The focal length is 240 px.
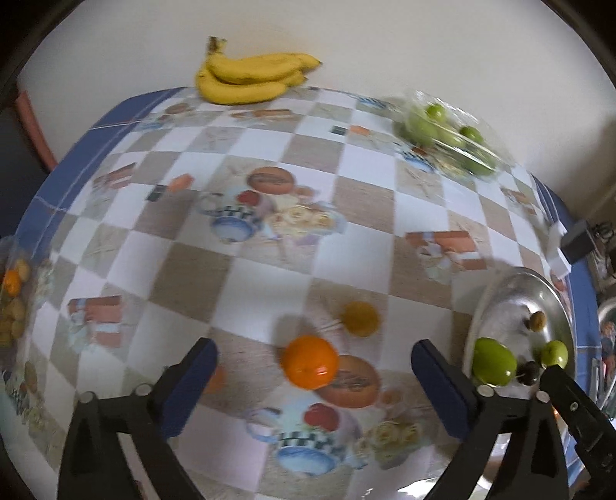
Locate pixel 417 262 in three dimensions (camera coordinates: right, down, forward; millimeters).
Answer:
(99, -7, 207)

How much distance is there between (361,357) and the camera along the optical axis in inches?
6.66

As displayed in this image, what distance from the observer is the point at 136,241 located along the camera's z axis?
0.193m

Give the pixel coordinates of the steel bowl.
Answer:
(556, 295)

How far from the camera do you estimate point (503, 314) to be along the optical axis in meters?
0.189

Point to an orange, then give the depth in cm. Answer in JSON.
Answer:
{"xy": [309, 361], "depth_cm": 13.8}

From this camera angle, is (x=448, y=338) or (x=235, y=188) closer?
(x=448, y=338)

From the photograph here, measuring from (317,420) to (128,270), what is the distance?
214 mm

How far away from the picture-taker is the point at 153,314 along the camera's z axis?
16.7 cm

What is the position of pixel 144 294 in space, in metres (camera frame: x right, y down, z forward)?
(-0.149, 0.021, 0.173)

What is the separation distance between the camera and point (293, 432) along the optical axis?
140 mm

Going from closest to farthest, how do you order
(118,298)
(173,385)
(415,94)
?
(173,385) → (118,298) → (415,94)

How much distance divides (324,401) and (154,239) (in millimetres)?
212

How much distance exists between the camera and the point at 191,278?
0.603 feet

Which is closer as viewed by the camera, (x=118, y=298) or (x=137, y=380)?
(x=137, y=380)

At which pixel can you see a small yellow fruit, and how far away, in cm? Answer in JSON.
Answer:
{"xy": [360, 318], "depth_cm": 16.2}

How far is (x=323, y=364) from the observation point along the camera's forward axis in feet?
0.457

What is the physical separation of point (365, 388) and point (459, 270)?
0.151 meters

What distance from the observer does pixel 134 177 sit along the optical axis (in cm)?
22.9

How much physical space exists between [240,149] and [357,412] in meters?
0.299
